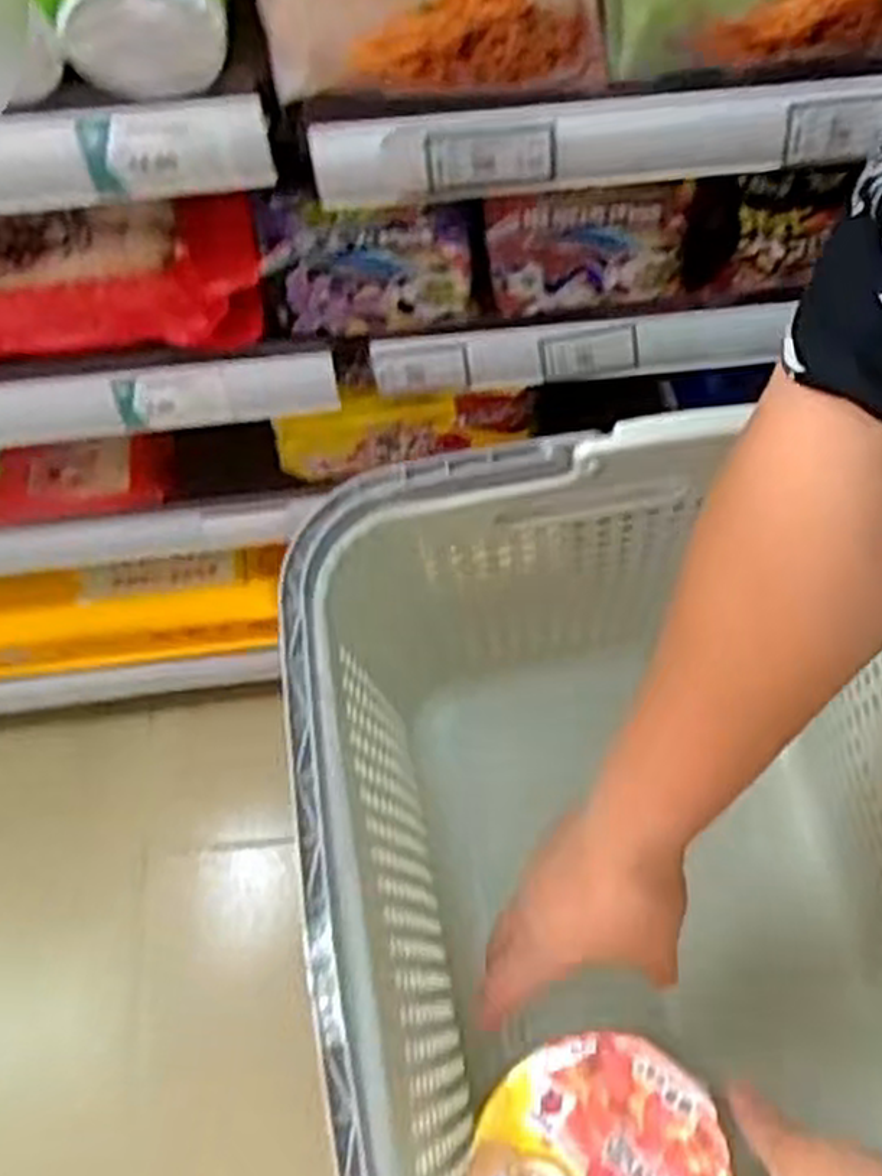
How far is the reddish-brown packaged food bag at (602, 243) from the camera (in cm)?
65.0
